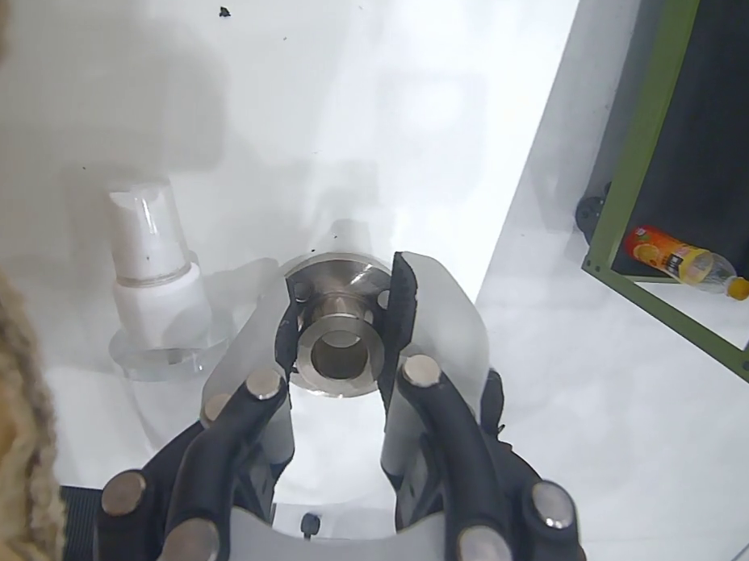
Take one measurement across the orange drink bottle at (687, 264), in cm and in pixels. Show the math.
True span: about 6.3 cm
Edge pixels: (680, 283), (695, 246)
Apparent span = sqrt((695 - 680)^2 + (283 - 246)^2) = 40 px
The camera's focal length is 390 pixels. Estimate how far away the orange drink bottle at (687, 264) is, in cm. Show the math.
Depth = focal length * true span / apparent span = 390 * 6.3 / 40 = 61.4 cm
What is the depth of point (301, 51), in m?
0.110
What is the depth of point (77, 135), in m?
0.119
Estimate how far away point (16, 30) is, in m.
0.105
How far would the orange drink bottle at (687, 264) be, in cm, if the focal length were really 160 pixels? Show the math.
Depth = focal length * true span / apparent span = 160 * 6.3 / 40 = 25.2 cm
